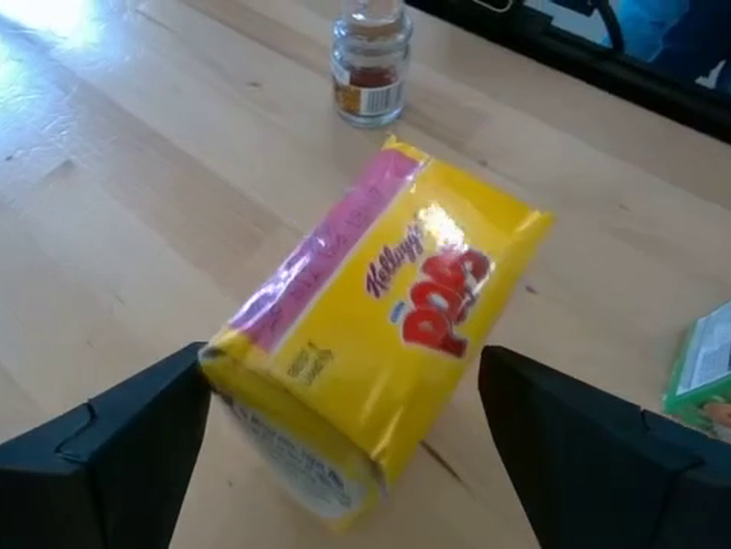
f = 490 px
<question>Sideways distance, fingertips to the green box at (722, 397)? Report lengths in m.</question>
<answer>0.137 meters to the right</answer>
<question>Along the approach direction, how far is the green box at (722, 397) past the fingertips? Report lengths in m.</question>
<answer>0.049 meters</answer>
